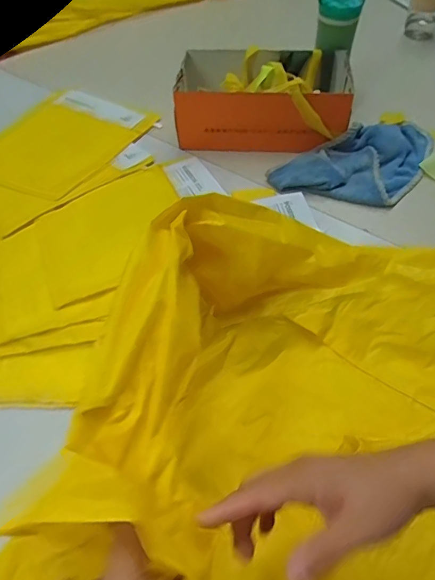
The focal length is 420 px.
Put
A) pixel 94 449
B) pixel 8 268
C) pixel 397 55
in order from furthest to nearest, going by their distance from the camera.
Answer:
pixel 397 55, pixel 8 268, pixel 94 449

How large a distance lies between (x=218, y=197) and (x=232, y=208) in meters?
0.021

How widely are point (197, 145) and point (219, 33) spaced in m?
0.546

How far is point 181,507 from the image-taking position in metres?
0.286

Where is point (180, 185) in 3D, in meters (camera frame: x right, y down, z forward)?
(-0.062, -0.176, 0.713)

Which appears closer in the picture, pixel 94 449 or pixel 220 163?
pixel 94 449

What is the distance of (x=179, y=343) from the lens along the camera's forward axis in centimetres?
34.2

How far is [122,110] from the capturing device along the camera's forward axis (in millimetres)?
856

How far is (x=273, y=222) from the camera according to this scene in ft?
1.682

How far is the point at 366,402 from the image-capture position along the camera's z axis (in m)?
0.498

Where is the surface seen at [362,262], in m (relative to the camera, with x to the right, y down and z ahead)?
(0.187, -0.035, 0.546)

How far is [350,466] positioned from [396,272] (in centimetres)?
33.1

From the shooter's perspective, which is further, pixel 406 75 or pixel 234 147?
pixel 406 75

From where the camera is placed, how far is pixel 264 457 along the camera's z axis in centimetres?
46.2

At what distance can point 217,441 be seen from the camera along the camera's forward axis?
46.3cm

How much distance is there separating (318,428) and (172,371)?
0.233 metres

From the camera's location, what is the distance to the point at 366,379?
51.2 cm

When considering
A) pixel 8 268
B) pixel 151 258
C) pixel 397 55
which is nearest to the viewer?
pixel 151 258

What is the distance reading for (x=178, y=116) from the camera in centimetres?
73.9

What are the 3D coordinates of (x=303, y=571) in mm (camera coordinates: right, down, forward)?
(51, 166, 250)

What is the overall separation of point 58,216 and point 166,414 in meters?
0.472

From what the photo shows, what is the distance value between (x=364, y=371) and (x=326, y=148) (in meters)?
0.413

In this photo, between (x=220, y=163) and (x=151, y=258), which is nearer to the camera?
(x=151, y=258)
